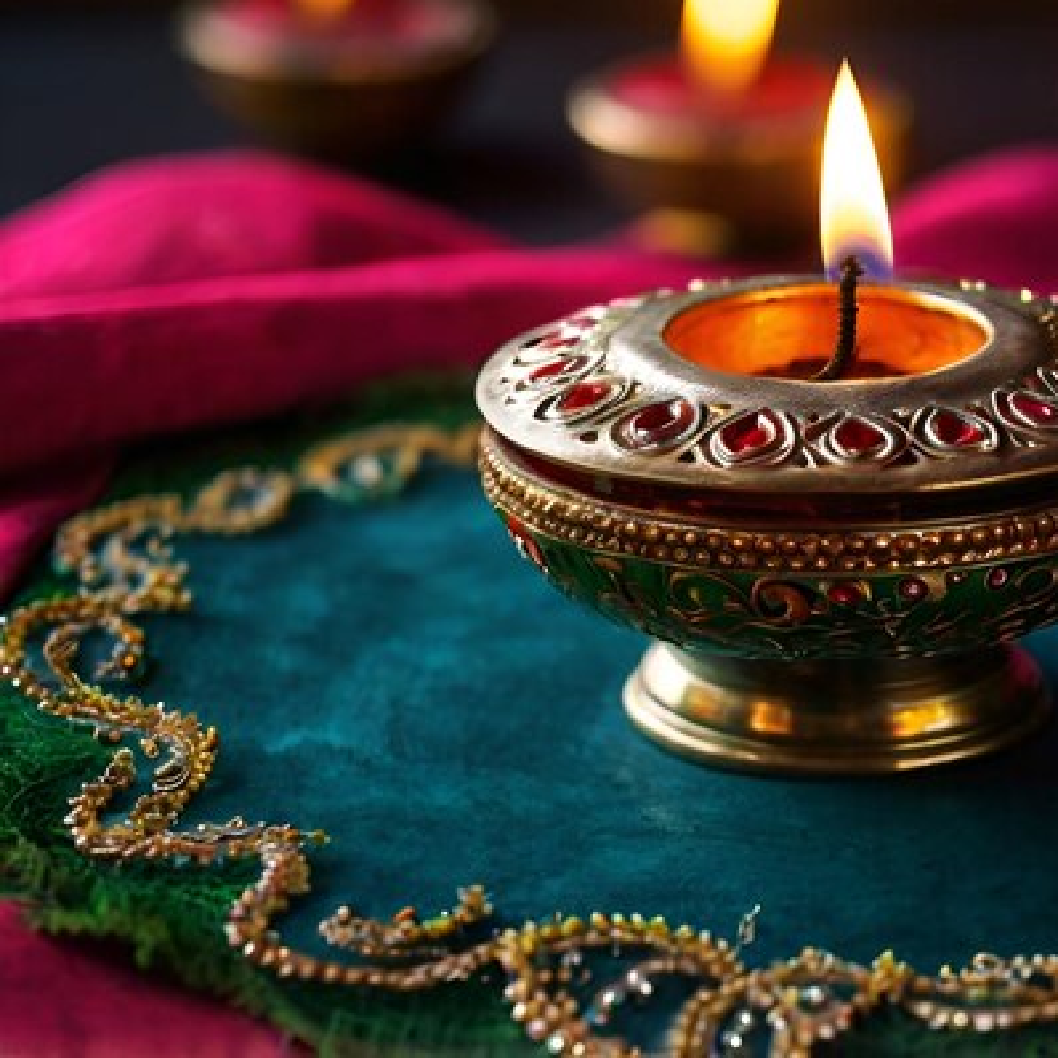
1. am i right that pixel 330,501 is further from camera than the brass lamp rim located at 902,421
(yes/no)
yes
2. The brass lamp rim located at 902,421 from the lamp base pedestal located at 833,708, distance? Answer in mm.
Estimated: 48 mm.
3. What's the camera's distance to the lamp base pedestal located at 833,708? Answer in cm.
Its depth is about 59.3 cm.
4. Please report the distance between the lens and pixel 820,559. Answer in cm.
Somewhere near 56.0 cm.
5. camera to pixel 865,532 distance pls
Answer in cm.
It's roughly 56.0 cm from the lens.
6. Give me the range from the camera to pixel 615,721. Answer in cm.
Close to 60.9 cm.
